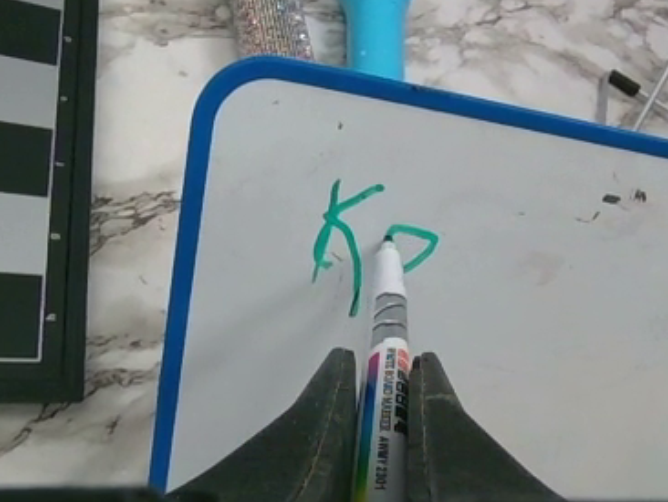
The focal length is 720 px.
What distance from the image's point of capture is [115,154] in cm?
35.5

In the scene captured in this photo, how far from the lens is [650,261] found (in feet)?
0.755

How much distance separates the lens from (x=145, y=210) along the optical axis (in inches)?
13.60

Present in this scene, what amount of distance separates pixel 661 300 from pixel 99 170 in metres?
0.254

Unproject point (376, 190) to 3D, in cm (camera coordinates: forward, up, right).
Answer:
(20.8, 1.7, 1.3)

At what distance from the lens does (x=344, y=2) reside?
44.4cm

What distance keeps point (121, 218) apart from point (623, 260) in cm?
22.3

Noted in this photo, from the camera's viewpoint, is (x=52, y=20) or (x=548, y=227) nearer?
(x=548, y=227)

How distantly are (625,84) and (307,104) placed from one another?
0.435 metres

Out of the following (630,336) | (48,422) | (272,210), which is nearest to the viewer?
(272,210)

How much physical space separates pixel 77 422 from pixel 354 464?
0.667ft

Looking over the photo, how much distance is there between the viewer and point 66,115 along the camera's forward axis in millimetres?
331

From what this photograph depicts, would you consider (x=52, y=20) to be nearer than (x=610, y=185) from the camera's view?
No

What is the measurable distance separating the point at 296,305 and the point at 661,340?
5.15 inches

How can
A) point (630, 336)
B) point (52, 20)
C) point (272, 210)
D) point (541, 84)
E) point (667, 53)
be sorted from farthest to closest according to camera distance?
point (667, 53), point (541, 84), point (52, 20), point (630, 336), point (272, 210)

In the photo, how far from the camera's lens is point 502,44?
523 mm

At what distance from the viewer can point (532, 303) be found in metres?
0.227

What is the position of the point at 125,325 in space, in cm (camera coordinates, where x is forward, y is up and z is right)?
(31.4, -3.2, -8.8)

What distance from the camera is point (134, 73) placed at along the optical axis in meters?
0.383

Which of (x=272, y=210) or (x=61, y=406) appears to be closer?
(x=272, y=210)

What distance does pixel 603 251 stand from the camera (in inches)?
8.90

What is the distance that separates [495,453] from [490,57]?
459 mm

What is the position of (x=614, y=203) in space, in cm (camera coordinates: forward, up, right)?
(22.1, 1.5, 9.0)
